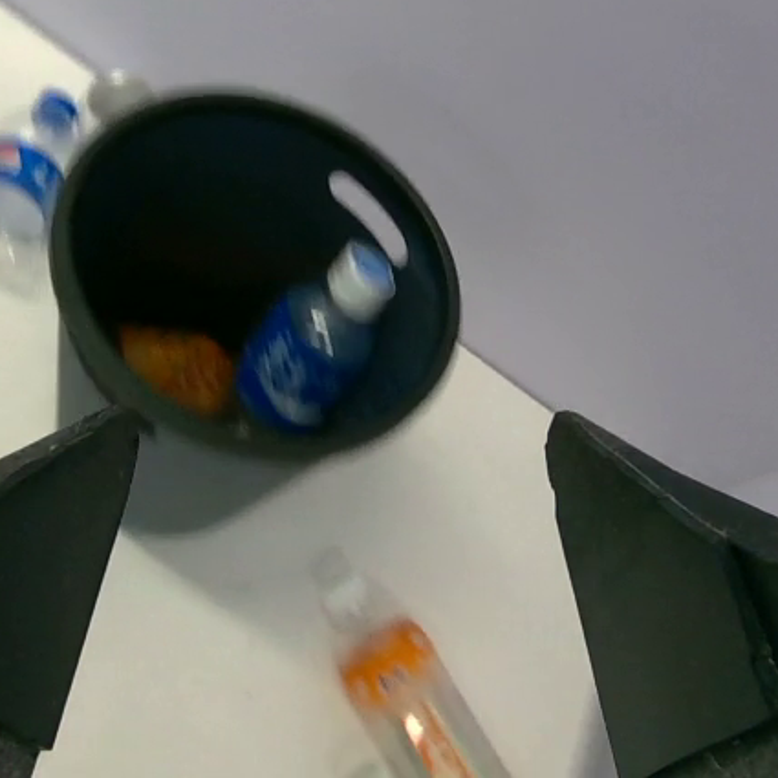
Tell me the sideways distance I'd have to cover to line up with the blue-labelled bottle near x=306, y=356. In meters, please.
left 0.028
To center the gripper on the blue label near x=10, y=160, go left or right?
left
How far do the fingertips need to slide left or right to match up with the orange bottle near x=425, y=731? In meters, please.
right 0.043
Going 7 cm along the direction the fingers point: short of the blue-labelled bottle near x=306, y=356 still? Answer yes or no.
yes
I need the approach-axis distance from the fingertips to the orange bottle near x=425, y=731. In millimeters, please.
15
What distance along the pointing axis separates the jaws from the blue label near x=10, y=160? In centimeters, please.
33.1
